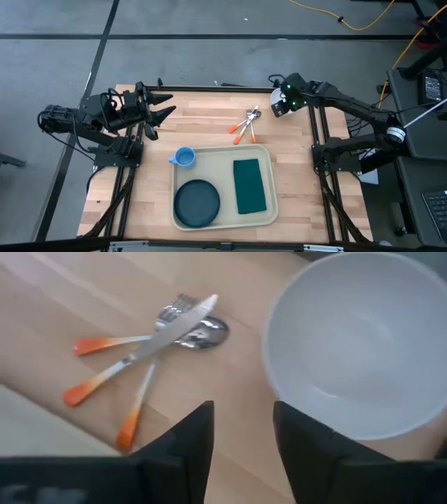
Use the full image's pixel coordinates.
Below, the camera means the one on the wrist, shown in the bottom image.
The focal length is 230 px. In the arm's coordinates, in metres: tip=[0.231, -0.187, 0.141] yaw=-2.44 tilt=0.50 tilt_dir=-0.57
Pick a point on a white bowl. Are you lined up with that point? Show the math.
White bowl: at (356, 342)
Spot straight below the gripper: (253, 407)
Gap right in the picture ≈ 0.112 m
Gap up in the picture ≈ 0.069 m
Picture right, in the arm's axes = (cos(yaw), sin(yaw)) = (cos(-2.44), sin(-2.44)) = (-0.764, -0.645)
Picture up, in the arm's axes = (-sin(yaw), cos(yaw)) = (0.645, -0.764)
Move = gap right × picture right + gap up × picture up = 0.112 × (-0.764, -0.645) + 0.069 × (0.645, -0.764) = (-0.041, -0.125) m
Goal = tip + move = (0.231, -0.187) + (-0.041, -0.125) = (0.190, -0.312) m
Distance to move = √((-0.041)² + (-0.125)²) = 0.132 m
Lined up (within 0.02 m)? 0.132 ≥ 0.02, so no
